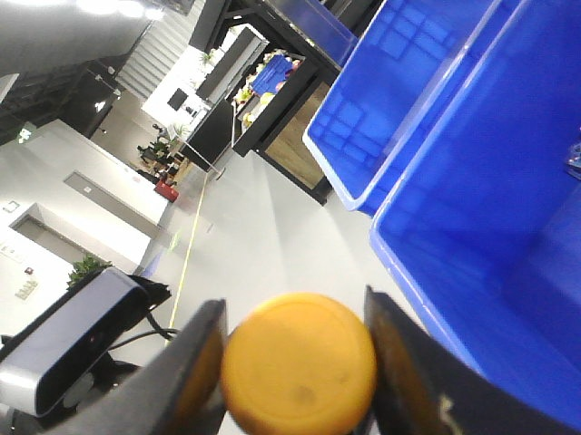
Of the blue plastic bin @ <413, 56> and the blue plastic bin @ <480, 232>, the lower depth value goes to the blue plastic bin @ <480, 232>.
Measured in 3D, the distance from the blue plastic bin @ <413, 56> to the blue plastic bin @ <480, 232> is 46.2 cm.
